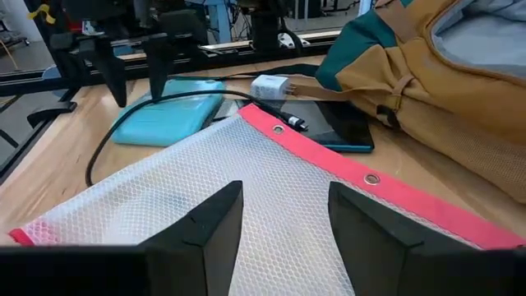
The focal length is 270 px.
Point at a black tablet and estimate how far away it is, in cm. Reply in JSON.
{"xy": [329, 123], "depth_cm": 31.7}
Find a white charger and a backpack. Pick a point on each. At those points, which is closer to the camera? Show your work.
White charger: pixel (269, 85), depth ≈ 37.1 cm
Backpack: pixel (445, 74), depth ≈ 24.1 cm
Comparison: 24.1 < 37.1
Closer to the camera: backpack
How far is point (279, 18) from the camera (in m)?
0.506
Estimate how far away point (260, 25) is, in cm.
50.5
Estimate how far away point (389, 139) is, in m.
0.294
